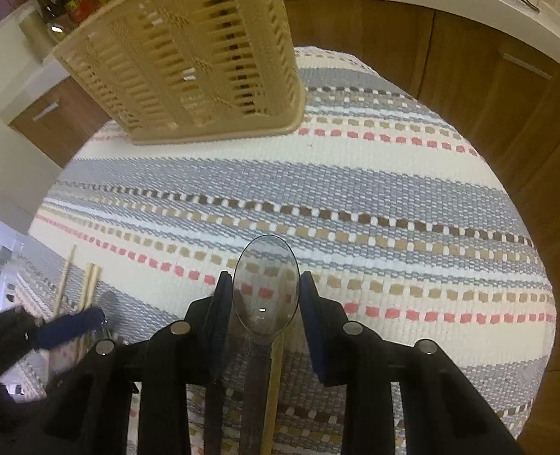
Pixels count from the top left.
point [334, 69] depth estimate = 8.4 in
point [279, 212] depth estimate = 6.6 in
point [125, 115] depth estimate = 7.4 in
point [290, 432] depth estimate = 4.5 in
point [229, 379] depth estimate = 5.2 in
